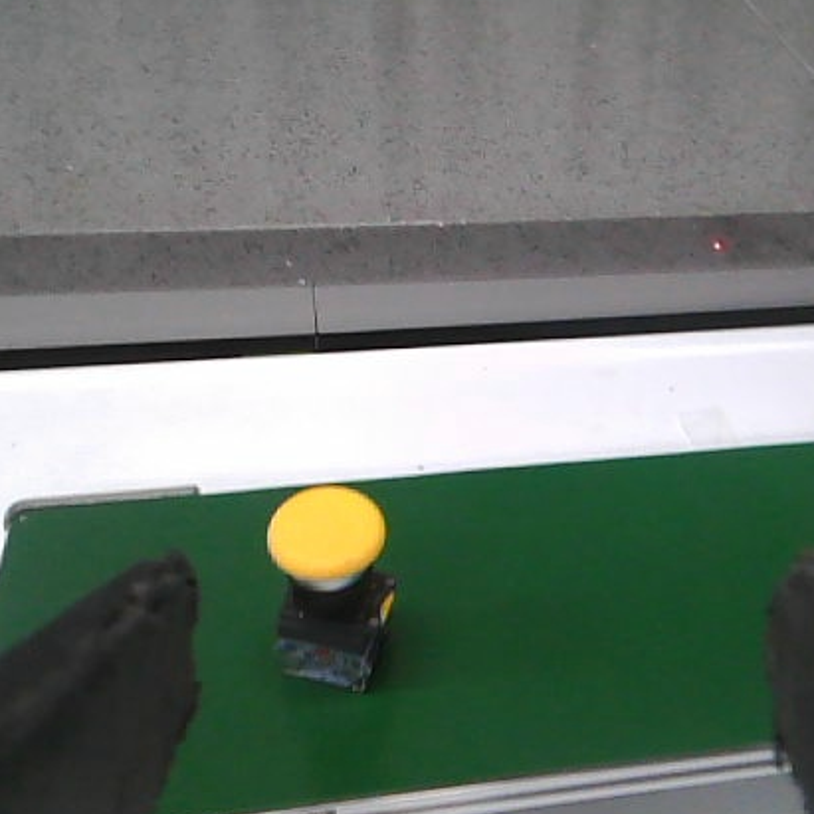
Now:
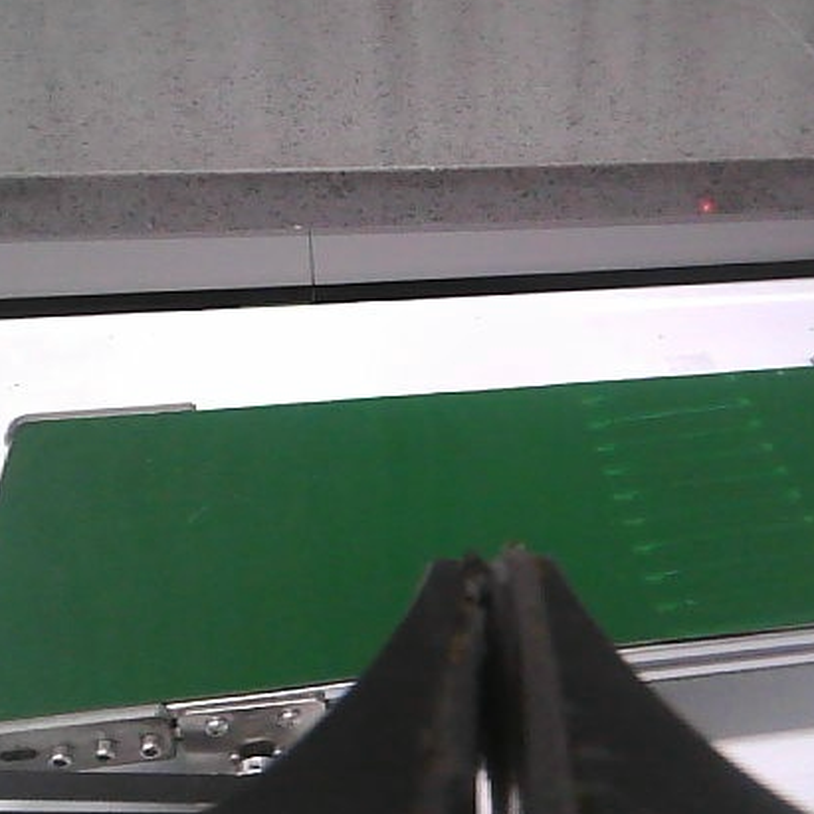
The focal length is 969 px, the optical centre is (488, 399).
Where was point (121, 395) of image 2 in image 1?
[121, 456]
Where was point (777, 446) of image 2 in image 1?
[796, 533]
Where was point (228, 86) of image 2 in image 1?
[230, 129]
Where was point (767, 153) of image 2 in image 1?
[782, 204]
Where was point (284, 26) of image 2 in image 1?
[286, 60]
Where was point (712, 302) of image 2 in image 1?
[723, 351]
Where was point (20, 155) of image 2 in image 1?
[17, 210]
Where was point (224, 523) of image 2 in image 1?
[228, 623]
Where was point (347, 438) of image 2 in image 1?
hidden
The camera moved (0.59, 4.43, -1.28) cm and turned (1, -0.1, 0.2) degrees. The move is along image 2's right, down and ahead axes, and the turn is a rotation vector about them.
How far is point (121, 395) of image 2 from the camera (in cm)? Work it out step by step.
Match in image 1: (121, 456)
Lens distortion: small
With the camera's turn undone = (121, 456) rotated by (-1, 0.1, -0.2) degrees = (123, 474)
Disparity in y = 474 - 395 = 79 px
Pixels from centre = 474 - 399 = 75 px
Depth = (focal length * move down - pixels from centre * move ahead) / disparity = (969 * 4.43 - 75 * (-1.28)) / 79 = (4292.67 - (-96)) / 79 = 4388.67 / 79 = 55.6 cm
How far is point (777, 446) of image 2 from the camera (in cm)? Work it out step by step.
Match in image 1: (796, 533)
Lens distortion: small
With the camera's turn undone = (796, 533) rotated by (-1, 0.1, -0.2) degrees = (799, 549)
Disparity in y = 549 - 446 = 103 px
Pixels from centre = 549 - 399 = 150 px
Depth = (focal length * move down - pixels from centre * move ahead) / disparity = (969 * 4.43 - 150 * (-1.28)) / 103 = (4292.67 - (-192)) / 103 = 4484.67 / 103 = 43.5 cm
